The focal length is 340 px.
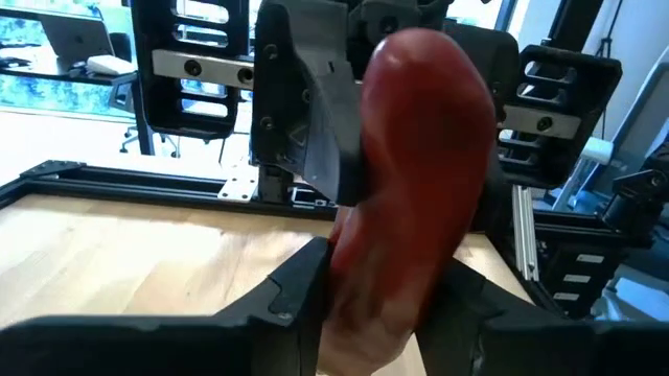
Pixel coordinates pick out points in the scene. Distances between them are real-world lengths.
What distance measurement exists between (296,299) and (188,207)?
20.38 inches

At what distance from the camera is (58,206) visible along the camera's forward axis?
1.615 ft

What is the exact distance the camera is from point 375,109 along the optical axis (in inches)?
2.62

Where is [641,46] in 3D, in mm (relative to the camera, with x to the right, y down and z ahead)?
(2318, -1109, 2564)

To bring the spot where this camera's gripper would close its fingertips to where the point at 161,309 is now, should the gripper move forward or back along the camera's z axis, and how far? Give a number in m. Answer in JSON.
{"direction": "forward", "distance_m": 0.244}

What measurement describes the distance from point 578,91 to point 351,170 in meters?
0.121

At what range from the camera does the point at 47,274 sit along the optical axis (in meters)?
0.377

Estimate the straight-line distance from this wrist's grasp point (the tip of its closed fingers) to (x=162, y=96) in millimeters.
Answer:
102

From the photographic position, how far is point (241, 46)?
137mm

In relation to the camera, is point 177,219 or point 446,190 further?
point 177,219

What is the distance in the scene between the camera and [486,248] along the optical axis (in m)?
0.537

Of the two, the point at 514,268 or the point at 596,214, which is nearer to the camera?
the point at 514,268

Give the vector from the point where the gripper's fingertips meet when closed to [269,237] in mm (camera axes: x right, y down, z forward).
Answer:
(-109, 47, 379)

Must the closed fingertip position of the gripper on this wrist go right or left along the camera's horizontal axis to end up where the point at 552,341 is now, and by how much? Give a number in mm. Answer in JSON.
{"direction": "right", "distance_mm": 17}

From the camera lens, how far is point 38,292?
0.352 meters

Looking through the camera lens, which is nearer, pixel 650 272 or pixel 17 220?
pixel 17 220

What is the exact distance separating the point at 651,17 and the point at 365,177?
3.561 meters

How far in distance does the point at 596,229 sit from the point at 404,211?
68.0cm

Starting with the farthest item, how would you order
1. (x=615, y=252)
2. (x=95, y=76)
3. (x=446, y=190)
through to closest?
1. (x=95, y=76)
2. (x=615, y=252)
3. (x=446, y=190)

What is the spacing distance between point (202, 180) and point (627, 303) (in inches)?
71.07

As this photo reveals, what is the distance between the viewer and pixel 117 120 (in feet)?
10.377

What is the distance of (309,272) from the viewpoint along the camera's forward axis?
0.076 m

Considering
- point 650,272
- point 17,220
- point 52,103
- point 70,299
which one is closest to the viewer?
point 70,299

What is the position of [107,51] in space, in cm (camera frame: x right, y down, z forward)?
(-128.8, -78.3, 187.4)

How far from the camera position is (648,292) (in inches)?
55.67

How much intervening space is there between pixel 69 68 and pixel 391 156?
2.242 m

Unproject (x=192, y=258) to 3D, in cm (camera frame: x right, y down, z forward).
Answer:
(-18.4, 8.5, 42.9)
